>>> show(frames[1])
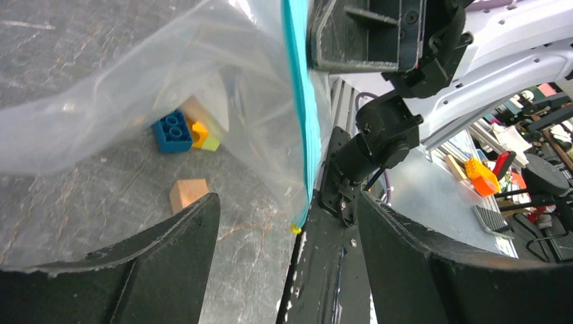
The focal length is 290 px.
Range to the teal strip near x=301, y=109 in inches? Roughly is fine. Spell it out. Four inches
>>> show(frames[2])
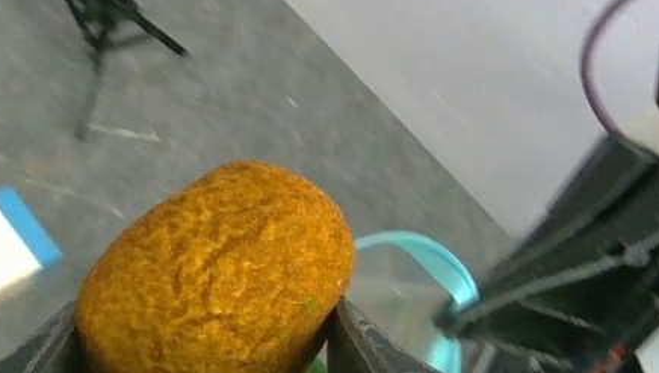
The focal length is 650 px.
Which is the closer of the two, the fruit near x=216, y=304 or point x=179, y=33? The fruit near x=216, y=304
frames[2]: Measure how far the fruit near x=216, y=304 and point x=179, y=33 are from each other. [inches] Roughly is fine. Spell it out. Twenty-five inches
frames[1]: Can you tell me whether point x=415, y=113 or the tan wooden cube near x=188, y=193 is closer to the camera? The tan wooden cube near x=188, y=193
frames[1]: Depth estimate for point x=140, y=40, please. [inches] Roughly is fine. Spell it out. Sixteen inches
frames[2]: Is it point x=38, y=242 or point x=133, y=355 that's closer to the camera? Point x=133, y=355
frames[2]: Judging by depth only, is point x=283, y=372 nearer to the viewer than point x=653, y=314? Yes
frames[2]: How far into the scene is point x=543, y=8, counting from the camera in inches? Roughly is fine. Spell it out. Thirty-one inches
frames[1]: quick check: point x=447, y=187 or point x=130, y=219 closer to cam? Point x=130, y=219
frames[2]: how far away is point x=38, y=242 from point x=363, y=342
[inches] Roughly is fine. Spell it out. Fifteen inches
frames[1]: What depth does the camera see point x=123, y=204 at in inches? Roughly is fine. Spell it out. Eleven inches
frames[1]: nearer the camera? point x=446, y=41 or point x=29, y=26 Point x=446, y=41
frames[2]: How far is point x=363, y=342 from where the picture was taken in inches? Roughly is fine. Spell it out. Four inches
